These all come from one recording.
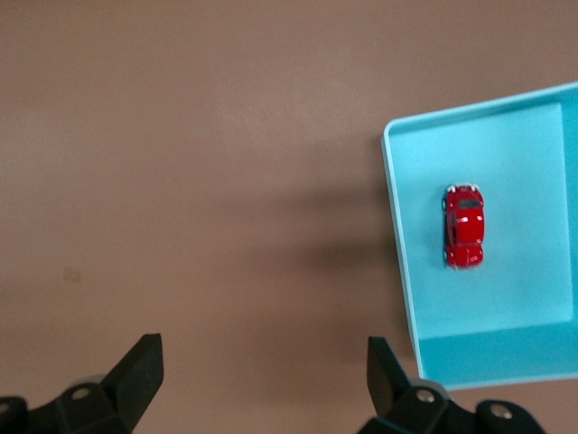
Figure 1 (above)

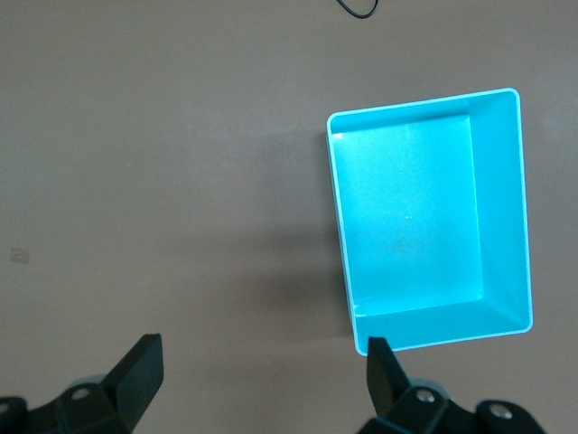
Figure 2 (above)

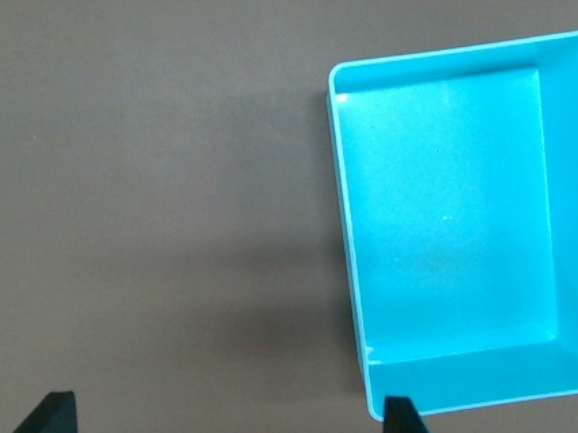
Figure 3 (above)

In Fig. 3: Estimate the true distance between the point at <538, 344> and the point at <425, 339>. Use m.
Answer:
0.122 m.
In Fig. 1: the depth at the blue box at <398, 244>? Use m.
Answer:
0.424 m.
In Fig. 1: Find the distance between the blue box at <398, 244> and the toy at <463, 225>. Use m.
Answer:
0.089 m.
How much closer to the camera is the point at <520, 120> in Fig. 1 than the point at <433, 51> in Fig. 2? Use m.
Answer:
0.083 m.
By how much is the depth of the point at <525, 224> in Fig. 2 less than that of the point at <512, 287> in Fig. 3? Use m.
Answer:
0.117 m.
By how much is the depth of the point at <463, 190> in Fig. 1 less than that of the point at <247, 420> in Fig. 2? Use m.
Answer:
0.139 m.
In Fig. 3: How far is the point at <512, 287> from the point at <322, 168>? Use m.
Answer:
0.242 m.
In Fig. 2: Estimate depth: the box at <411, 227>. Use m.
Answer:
0.547 m.
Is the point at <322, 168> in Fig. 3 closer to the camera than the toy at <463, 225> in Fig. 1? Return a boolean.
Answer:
False
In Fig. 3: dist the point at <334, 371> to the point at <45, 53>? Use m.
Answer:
0.453 m.
